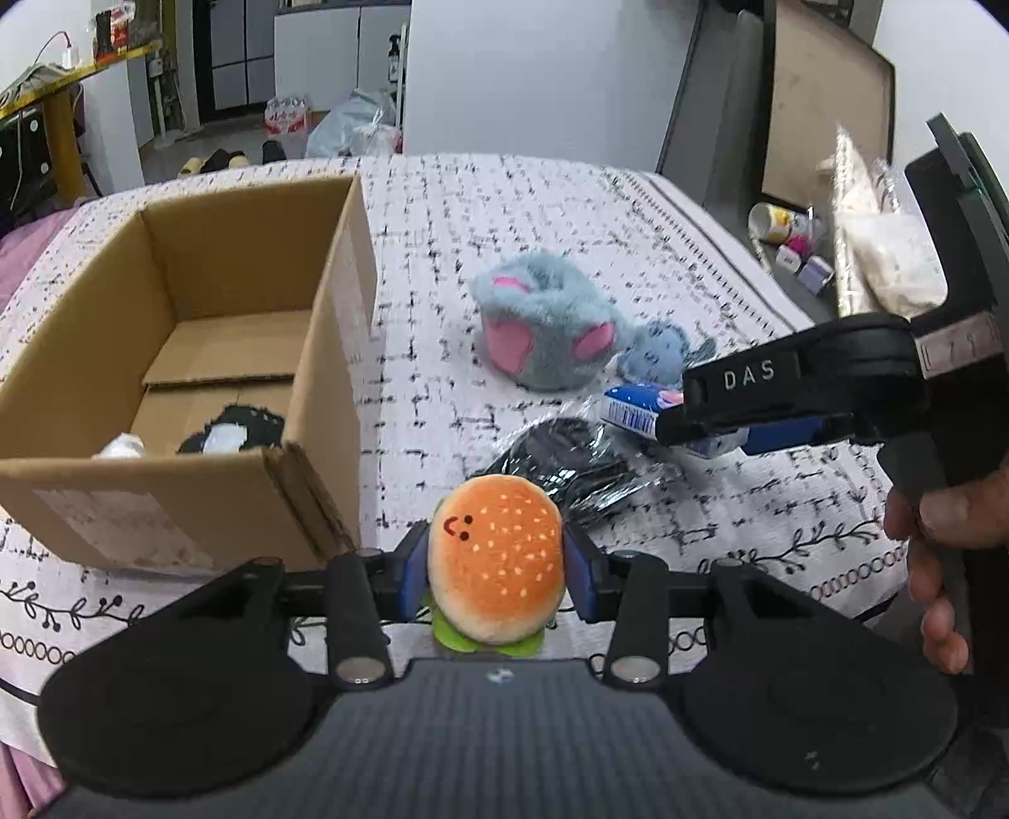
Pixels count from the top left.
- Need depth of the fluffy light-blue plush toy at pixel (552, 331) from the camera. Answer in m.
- 0.261 m.
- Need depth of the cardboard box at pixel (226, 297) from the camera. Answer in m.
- 0.275 m.
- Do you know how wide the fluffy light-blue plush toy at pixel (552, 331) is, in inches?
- 3.8 in.
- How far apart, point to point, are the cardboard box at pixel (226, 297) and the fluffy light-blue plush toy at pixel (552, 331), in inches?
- 8.7 in.
